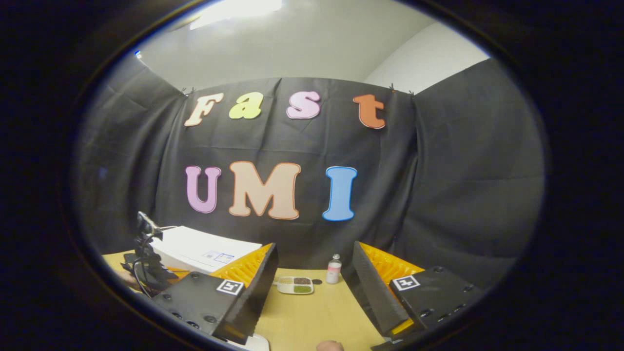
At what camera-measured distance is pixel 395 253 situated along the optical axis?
0.69 m

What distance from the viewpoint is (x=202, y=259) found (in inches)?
12.02

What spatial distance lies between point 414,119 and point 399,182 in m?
0.46

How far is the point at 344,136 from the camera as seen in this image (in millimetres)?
753

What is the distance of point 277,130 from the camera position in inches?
29.87

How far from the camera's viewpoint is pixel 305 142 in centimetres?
75.5

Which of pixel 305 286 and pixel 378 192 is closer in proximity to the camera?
pixel 305 286

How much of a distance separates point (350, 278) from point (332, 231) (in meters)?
0.36

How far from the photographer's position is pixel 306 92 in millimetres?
780

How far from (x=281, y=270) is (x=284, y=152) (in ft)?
2.29

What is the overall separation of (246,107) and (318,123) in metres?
0.43

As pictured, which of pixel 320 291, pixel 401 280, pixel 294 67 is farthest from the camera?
pixel 294 67

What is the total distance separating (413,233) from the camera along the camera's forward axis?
619 millimetres

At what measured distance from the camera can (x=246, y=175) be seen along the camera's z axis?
0.73m

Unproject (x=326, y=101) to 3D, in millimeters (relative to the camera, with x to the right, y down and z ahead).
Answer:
(76, -489, 772)

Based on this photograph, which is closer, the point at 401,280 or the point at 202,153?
the point at 401,280

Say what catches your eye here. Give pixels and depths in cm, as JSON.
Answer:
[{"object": "microwave", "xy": [204, 248], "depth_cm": 37.9}, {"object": "small bottle", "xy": [334, 269], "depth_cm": 56.8}, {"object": "small divided tray", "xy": [295, 285], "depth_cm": 53.8}]

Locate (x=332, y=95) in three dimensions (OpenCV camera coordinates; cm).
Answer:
(11.2, -54.6, 77.6)
